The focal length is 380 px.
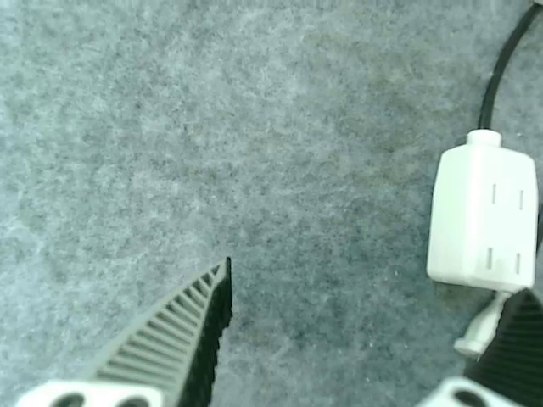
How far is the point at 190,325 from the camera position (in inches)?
3.70

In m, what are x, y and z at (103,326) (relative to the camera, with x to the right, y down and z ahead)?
(-0.059, 0.043, 0.137)

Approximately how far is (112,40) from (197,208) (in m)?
0.068

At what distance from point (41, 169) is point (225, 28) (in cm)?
8.4

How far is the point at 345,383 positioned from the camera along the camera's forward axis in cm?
14.5

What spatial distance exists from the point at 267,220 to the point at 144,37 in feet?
0.265

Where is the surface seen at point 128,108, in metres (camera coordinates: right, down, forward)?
(-0.052, -0.035, 0.140)

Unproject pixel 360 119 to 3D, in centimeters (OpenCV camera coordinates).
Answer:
(3.5, -3.3, 14.9)

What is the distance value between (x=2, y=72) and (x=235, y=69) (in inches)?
3.27

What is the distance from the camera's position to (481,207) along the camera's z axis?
13.0 cm

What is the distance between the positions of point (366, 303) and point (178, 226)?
3.02 inches

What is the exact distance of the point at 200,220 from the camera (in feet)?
0.464

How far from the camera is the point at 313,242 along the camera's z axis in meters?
0.146

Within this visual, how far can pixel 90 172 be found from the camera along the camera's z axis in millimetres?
138

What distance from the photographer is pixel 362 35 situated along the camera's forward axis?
0.492 ft

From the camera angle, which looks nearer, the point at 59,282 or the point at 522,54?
the point at 59,282

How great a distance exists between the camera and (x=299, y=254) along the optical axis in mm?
145

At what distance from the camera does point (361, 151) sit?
14.8 cm

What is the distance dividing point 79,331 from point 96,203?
0.046 meters
